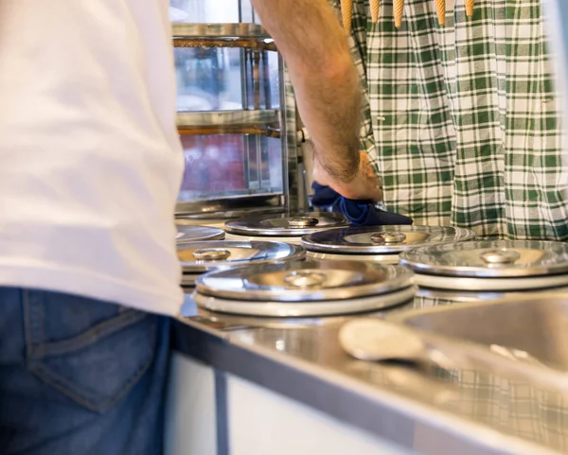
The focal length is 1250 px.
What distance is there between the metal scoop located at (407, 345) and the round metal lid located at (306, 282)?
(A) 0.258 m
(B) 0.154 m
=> (A)
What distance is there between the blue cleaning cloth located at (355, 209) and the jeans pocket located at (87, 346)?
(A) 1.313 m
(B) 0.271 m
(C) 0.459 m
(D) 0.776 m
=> (D)
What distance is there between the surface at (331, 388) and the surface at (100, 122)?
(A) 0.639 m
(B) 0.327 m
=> (B)
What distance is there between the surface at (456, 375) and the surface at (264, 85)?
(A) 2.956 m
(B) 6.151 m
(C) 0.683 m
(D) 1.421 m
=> (D)
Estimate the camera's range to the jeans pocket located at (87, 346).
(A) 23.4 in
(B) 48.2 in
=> (B)
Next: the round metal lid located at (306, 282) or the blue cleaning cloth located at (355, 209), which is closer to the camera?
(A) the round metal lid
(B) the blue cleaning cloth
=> (A)
